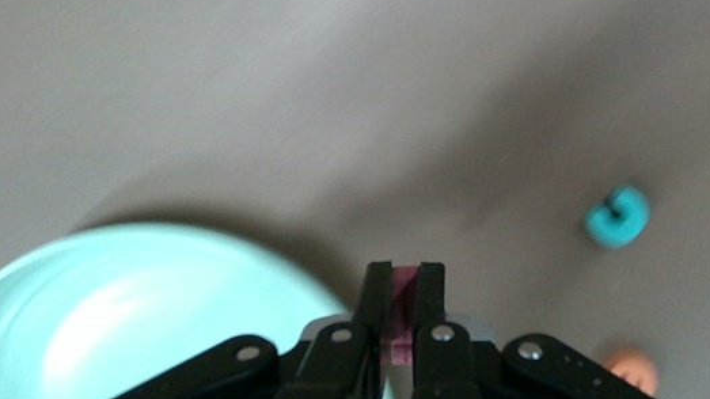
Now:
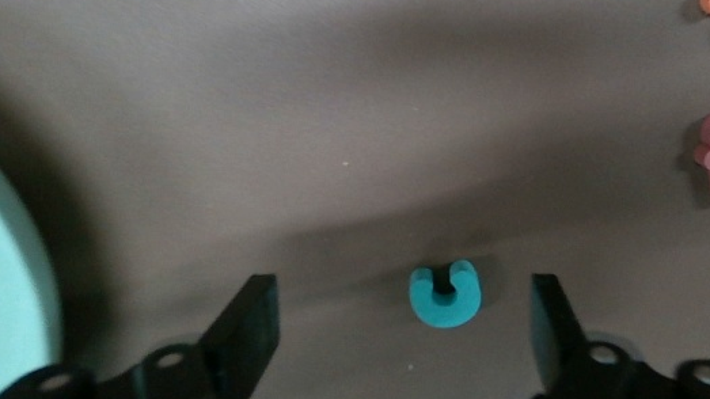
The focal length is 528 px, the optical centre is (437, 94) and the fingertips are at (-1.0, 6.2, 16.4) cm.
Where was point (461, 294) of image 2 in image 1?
[630, 210]
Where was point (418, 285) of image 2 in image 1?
[594, 220]
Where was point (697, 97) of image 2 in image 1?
out of view
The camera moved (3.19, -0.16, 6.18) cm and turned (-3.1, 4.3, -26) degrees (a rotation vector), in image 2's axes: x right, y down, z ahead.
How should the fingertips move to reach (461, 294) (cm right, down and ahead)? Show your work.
Match in image 1: (630, 210)
Lens distortion: small
With the camera's turn undone = (630, 210) rotated by (3.1, -4.3, 26) degrees = (524, 241)
Parallax in x = 524 − 461 = 63 px
Pixels from centre = 524 − 437 = 87 px
Depth = (focal length × move right − pixels from centre × move ahead) ÷ parallax = (528 × 3.19 − 87 × 6.18) ÷ 63 = (1684.32 − 537.66) ÷ 63 = 1146.66 ÷ 63 = 18.2 cm
Right of the camera = (x − centre x) × depth ÷ focal length = (461 − 437) × 18.2 ÷ 528 = 0.8 cm
Down from the camera = (y − centre y) × depth ÷ focal length = (294 − 94) × 18.2 ÷ 528 = 6.9 cm
Offset = (right, down, depth) − fingertips = (0.8, 6.9, 18.2) − (-1.0, 6.2, 16.4) = (1.8, 0.7, 1.8) cm
Would the fingertips close on that exact spot? no
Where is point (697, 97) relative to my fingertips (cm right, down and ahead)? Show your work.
Match in image 1: out of view, so can't triangulate
Depth ≈ 17.4 cm
Right of the camera = (x − centre x) × depth ÷ focal length = (697 − 437) × 17.4 ÷ 528 = 8.6 cm
Down from the camera = (y − centre y) × depth ÷ focal length = (97 − 94) × 17.4 ÷ 528 = 0.1 cm
Offset = (right, down, depth) − fingertips = (8.6, 0.1, 17.4) − (-1.0, 6.2, 16.4) = (9.6, -6.1, 1.0) cm
Would the fingertips close on that exact spot? no
